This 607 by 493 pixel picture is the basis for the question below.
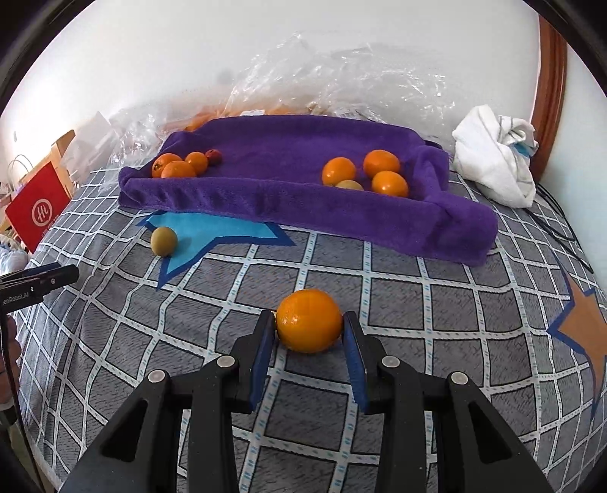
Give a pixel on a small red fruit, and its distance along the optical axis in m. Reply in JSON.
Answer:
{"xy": [214, 157], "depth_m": 0.260}

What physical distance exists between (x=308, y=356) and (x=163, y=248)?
14.2 cm

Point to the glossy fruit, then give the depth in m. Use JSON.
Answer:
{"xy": [309, 321], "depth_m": 0.107}

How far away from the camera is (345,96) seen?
33.5cm

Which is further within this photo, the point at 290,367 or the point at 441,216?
the point at 441,216

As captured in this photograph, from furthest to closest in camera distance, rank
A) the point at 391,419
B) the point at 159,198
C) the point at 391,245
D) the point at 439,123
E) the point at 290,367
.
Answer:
the point at 439,123, the point at 159,198, the point at 391,245, the point at 290,367, the point at 391,419

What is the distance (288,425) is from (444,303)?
0.122 meters

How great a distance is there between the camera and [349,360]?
0.093 metres

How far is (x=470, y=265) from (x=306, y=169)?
193 mm

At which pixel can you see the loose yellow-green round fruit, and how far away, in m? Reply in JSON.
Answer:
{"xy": [163, 241], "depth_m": 0.165}

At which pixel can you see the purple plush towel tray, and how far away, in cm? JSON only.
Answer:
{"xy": [303, 212], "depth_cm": 17.9}

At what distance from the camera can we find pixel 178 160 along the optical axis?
0.751 feet

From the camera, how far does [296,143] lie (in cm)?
30.2

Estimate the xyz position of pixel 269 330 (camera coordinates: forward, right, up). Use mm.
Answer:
(102, -18, -33)

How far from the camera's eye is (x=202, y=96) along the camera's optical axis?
41.1cm

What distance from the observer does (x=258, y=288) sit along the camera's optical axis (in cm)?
15.1

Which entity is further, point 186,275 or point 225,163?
point 225,163

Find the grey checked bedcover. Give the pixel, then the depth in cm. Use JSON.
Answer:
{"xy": [113, 322], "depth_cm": 12.7}

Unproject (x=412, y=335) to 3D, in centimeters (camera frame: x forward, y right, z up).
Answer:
(12.5, 6.3, -4.6)

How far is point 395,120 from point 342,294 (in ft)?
1.155

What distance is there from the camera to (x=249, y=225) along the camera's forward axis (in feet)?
0.637

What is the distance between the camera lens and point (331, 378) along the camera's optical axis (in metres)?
0.111
